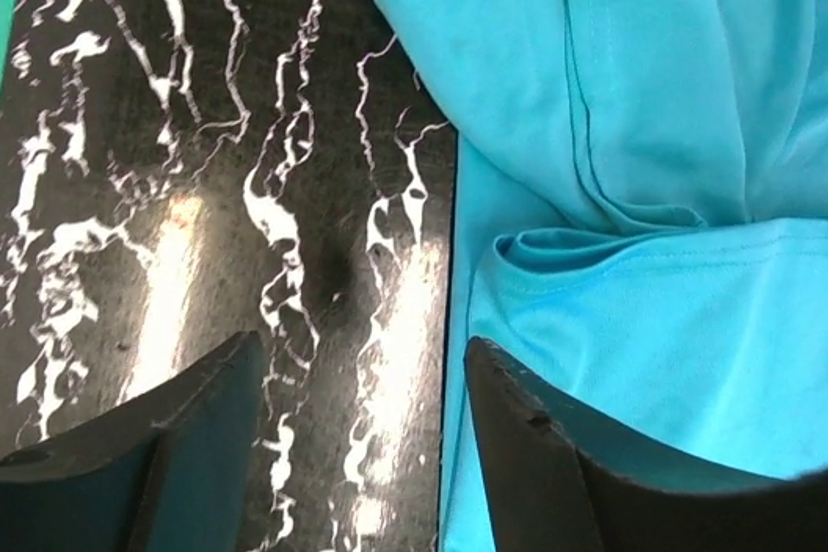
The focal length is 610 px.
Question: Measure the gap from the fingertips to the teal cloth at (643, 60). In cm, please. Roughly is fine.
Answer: 19 cm

